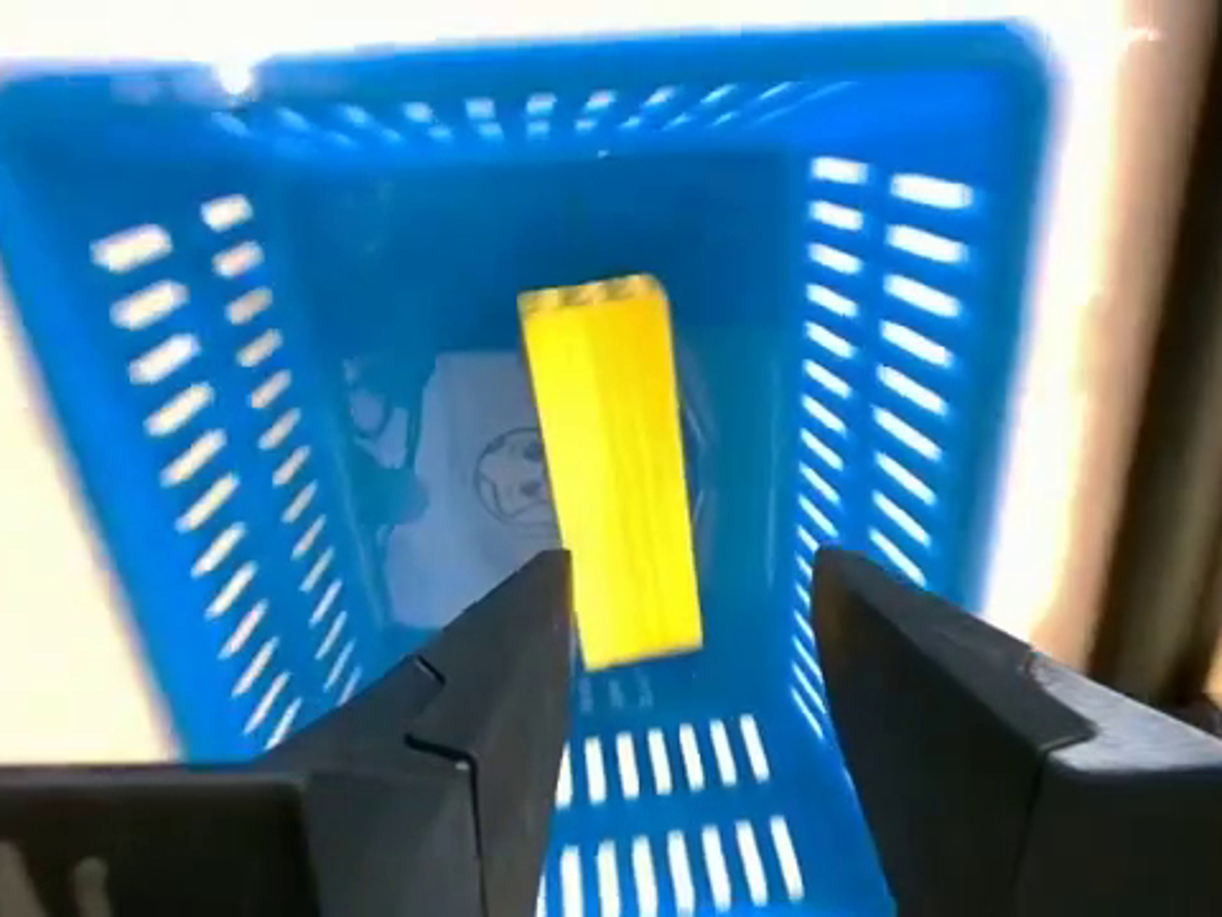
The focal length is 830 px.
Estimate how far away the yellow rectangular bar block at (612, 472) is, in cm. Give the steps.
Real size ≈ 2.4 cm
Opposite edges: (547, 483), (683, 461)
Size in the image = √((683 - 547)² + (483 - 461)²) = 138 px
Distance from the camera = focal length · real size / size in the image = 830 · 2.4 / 138 = 14.4 cm
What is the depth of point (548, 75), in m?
0.080
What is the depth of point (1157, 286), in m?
0.169
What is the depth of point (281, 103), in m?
0.080
